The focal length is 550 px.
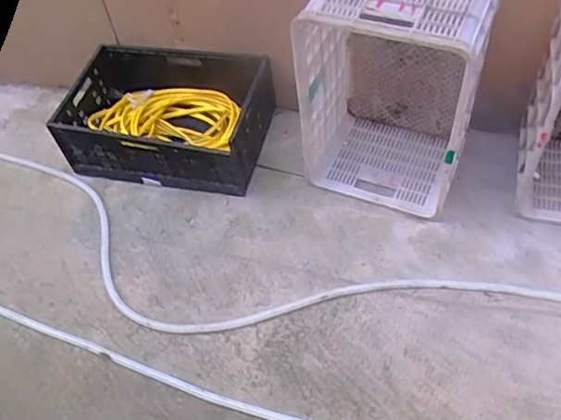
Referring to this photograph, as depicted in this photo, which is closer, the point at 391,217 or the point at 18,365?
the point at 18,365

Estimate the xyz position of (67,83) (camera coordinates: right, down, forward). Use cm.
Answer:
(-79.1, -46.9, 204.7)

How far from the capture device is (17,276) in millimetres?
1603

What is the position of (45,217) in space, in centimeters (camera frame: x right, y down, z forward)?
(-73.5, 2.5, 172.8)

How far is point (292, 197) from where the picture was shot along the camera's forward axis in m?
1.748

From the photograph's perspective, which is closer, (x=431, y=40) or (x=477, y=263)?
(x=431, y=40)

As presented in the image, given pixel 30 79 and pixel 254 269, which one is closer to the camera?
pixel 254 269

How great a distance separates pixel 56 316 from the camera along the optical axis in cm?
150.9

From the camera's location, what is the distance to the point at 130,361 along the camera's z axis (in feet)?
4.570

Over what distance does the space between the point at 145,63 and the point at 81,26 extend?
230 mm

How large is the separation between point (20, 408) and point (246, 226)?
75.9 cm

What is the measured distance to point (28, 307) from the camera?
1538 millimetres

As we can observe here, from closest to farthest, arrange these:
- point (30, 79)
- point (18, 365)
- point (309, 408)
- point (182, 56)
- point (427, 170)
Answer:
1. point (309, 408)
2. point (18, 365)
3. point (427, 170)
4. point (182, 56)
5. point (30, 79)

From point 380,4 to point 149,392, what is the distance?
3.515 ft

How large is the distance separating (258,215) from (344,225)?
264mm

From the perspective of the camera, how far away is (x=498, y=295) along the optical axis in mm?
1449

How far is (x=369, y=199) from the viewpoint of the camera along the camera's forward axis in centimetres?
172.9

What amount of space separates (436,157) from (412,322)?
1.631 feet

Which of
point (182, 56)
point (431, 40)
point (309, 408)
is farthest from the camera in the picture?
point (182, 56)

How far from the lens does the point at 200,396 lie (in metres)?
1.330

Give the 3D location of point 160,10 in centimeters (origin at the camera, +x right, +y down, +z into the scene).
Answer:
(-36.6, -61.0, 168.7)

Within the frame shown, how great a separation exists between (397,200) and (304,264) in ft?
1.165

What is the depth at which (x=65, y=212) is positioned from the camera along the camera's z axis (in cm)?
173.0
